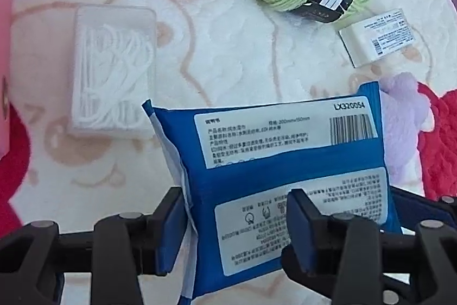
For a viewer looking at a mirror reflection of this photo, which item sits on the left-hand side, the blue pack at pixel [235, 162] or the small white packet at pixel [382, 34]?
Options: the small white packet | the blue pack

the small white packet

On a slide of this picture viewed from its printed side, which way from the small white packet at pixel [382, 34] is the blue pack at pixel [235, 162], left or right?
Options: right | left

left

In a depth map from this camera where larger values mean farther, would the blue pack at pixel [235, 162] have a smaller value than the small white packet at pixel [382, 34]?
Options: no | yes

yes

